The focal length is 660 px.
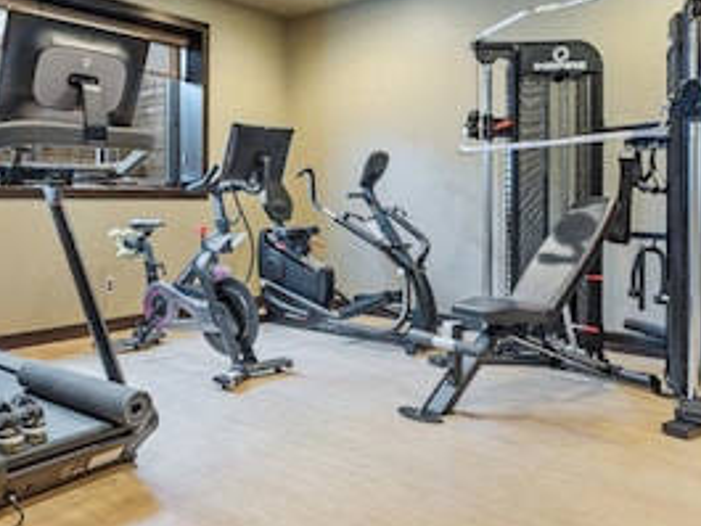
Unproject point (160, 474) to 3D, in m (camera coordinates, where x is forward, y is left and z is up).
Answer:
(2.40, 0.71, -0.77)

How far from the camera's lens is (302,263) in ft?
16.6

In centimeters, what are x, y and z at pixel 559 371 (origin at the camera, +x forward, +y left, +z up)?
(439, -109, -59)

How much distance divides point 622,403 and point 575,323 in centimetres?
83

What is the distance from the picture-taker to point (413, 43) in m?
5.60

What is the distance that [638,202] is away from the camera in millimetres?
4963

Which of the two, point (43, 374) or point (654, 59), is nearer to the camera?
point (43, 374)

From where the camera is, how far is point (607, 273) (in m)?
5.13

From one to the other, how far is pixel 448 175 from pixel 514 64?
1141mm

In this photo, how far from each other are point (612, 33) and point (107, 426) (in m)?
4.20

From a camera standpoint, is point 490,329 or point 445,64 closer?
point 490,329

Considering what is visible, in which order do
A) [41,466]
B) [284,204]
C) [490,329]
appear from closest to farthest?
1. [41,466]
2. [490,329]
3. [284,204]

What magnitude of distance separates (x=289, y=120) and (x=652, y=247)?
3071 millimetres

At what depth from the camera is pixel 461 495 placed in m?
2.54

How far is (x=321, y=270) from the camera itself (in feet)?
16.4

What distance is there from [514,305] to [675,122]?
110 centimetres

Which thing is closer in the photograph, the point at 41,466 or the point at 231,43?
the point at 41,466

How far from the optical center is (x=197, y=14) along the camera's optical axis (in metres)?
5.21

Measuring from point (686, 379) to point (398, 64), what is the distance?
320 centimetres

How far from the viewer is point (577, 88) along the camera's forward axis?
4733 millimetres

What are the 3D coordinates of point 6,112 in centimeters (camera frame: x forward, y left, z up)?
(208, 120, 53)

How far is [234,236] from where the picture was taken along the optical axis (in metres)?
4.00

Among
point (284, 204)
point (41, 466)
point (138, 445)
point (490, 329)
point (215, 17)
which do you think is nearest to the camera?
point (41, 466)
